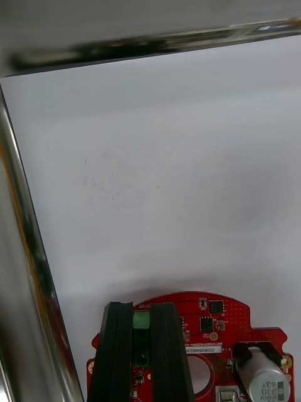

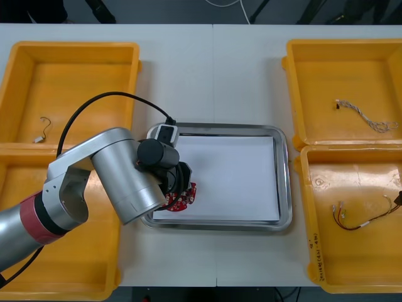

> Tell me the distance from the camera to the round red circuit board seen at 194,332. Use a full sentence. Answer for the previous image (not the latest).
The round red circuit board seen at 194,332 sits 12 cm from the camera.
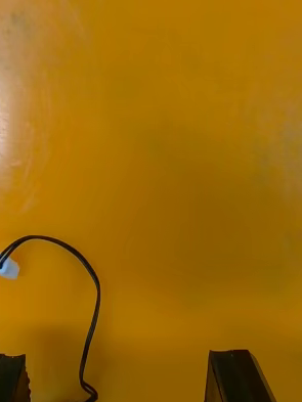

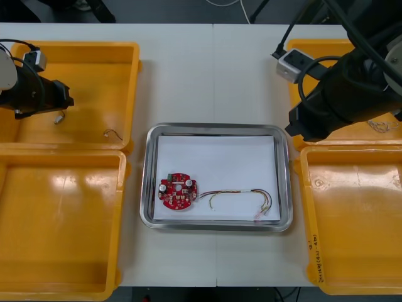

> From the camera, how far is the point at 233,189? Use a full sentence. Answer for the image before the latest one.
In camera coordinates, the point at 233,189 has a depth of 13 cm.
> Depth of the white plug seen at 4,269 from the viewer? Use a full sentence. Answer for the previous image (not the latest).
The camera is separated from the white plug seen at 4,269 by 12 cm.
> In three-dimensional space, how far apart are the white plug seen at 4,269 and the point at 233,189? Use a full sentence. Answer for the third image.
From the white plug seen at 4,269 to the point at 233,189 it is 7 cm.
